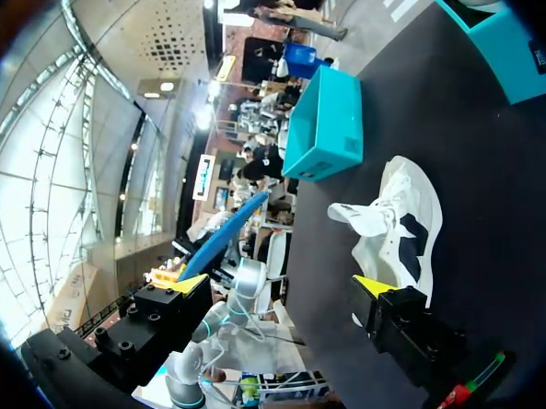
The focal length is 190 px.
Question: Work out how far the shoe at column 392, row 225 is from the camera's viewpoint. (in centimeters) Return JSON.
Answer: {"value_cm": 22.9}

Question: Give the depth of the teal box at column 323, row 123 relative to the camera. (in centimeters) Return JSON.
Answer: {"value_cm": 44.9}

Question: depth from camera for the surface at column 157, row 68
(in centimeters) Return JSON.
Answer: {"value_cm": 424.9}

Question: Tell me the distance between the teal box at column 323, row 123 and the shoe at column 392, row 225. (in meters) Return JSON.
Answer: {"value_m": 0.322}

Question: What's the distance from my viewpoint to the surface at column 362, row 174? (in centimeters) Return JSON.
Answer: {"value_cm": 46.7}

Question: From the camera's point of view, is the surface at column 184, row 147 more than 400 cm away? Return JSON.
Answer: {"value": true}

